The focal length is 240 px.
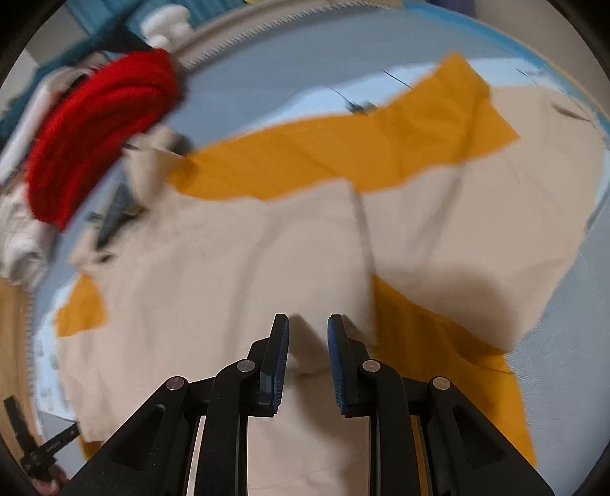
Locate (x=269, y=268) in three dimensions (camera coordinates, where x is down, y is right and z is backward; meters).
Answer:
(0.007, -0.027, -0.173)

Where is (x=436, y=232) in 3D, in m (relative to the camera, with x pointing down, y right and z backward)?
(-0.017, 0.086, -0.137)

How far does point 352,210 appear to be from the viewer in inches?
6.58

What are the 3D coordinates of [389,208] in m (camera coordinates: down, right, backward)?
(-0.035, 0.059, -0.155)

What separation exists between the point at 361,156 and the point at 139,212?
26.6 centimetres

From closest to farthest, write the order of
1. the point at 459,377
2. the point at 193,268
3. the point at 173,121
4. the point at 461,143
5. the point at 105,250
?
the point at 459,377
the point at 461,143
the point at 193,268
the point at 105,250
the point at 173,121

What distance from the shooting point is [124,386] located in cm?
17.2

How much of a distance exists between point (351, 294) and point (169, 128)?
1.045ft

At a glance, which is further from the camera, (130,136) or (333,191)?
(130,136)

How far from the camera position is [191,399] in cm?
6.5

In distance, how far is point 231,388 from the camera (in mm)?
66

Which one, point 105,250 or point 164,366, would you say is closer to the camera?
point 164,366

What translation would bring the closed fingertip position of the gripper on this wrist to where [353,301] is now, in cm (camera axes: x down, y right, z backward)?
(-1.0, 2.9, -1.4)

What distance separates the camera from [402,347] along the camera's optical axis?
120mm

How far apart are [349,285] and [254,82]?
15.55 inches

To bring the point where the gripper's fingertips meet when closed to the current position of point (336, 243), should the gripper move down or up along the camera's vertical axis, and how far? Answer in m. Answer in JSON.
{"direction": "up", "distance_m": 0.047}

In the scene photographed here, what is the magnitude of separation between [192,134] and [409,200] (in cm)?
34.9

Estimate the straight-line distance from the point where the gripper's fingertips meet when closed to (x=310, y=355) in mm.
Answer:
25

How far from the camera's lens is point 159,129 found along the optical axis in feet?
0.810

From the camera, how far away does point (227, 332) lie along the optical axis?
6.49 inches

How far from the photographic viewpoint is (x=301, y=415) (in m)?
0.127

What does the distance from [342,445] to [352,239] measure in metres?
0.139

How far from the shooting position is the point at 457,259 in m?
0.129

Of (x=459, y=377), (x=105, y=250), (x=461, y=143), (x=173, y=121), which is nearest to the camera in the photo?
(x=459, y=377)

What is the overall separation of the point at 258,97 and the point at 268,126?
0.368 ft

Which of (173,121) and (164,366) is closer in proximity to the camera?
(164,366)

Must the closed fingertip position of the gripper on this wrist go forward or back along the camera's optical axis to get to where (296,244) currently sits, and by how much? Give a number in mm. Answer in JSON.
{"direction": "forward", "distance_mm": 42}
